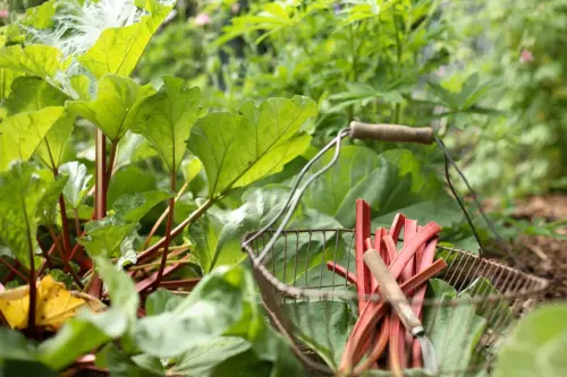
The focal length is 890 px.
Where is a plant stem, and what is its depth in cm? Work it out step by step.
Location: (100, 197)
Opposite edges: (95, 297), (100, 131)
Span in the image = √((100 − 95)² + (297 − 131)²) = 166 px
True span ≈ 25.2 cm
Distance from the camera = focal length × true span ÷ span in the image = 890 × 25.2 ÷ 166 = 135.1 cm
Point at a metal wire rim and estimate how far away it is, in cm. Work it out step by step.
Location: (344, 294)
Opposite edges: (253, 265), (548, 285)
Span in the image = √((548 − 253)² + (285 − 265)²) = 296 px
True span ≈ 34.7 cm
Distance from the camera = focal length × true span ÷ span in the image = 890 × 34.7 ÷ 296 = 104.3 cm
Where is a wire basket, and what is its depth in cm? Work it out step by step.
Location: (337, 299)
Opposite edges: (244, 249), (516, 319)
Span in the image = √((516 − 244)² + (319 − 249)²) = 281 px
True span ≈ 37.8 cm
Distance from the camera = focal length × true span ÷ span in the image = 890 × 37.8 ÷ 281 = 119.7 cm
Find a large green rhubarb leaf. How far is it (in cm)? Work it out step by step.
Location: (380, 188)
Opposite edges: (315, 180), (453, 200)
Span in the image = √((453 − 315)² + (200 − 180)²) = 139 px
True span ≈ 25.8 cm
Distance from the camera = focal length × true span ÷ span in the image = 890 × 25.8 ÷ 139 = 165.2 cm
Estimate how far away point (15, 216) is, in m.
1.091
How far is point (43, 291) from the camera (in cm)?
111.2
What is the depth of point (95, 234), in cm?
117.8
